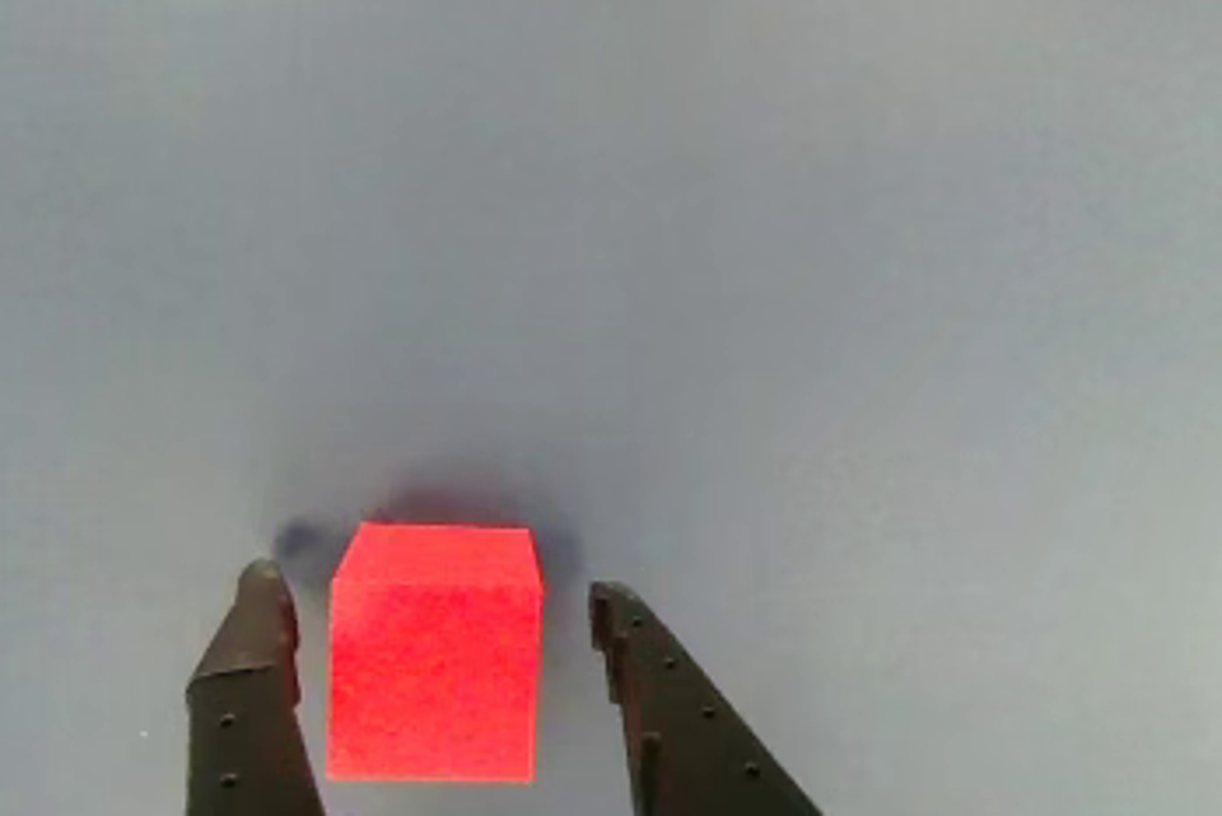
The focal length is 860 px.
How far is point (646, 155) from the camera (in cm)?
16.0
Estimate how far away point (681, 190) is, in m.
0.160
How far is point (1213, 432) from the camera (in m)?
0.169
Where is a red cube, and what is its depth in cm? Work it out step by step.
Pixel: (435, 604)
Opposite edges: (329, 651), (536, 656)
Apparent size = sqrt((536 - 329)^2 + (656 - 651)^2) = 207 px
Real size ≈ 3.1 cm
Depth = focal length * real size / apparent size = 860 * 3.1 / 207 = 12.9 cm
